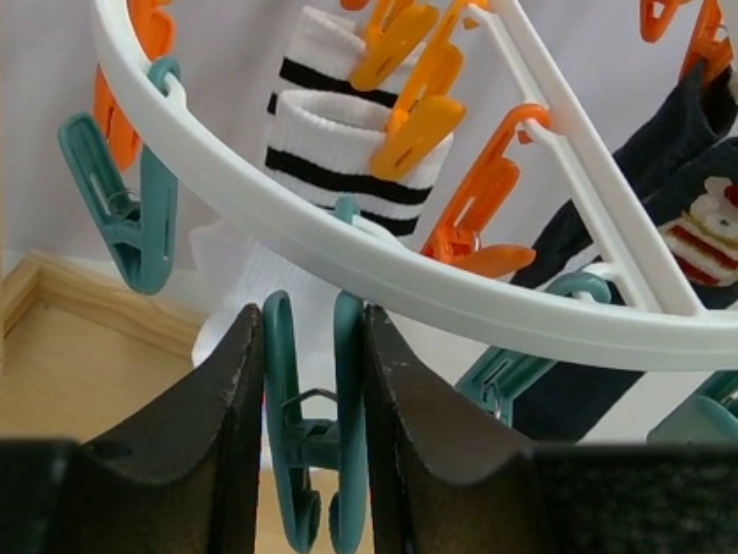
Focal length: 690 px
> What depth does the camera see the point at (227, 396) at in cm? Leave out the unit.
9.5
> From the camera, how far is the point at (13, 57) in cm? Leave out the unit.
48.5
> Camera distance of the point at (369, 306) in cm? Leave out the unit.
14.0
> What is the distance between the camera and the point at (13, 11) in cm? Leave out the unit.
46.1
